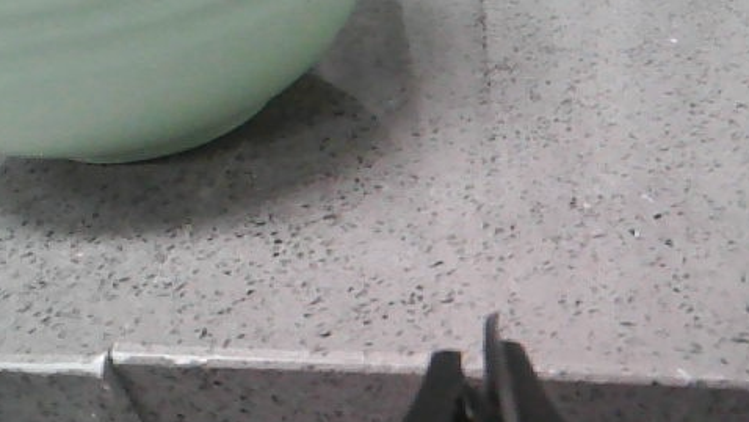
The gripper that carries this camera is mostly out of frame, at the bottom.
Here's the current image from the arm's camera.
<question>find the forward offset of the bowl seen at column 143, row 8 from the fingertips along the tool axis</question>
<answer>3.5 inches</answer>
<question>How much should the hand move up or down, in its own frame, to line up with the bowl seen at column 143, row 8?</question>
<answer>up: 1.9 inches</answer>
<question>how far sideways is the bowl seen at column 143, row 8 from the tool tip</question>
<answer>left: 3.1 inches</answer>
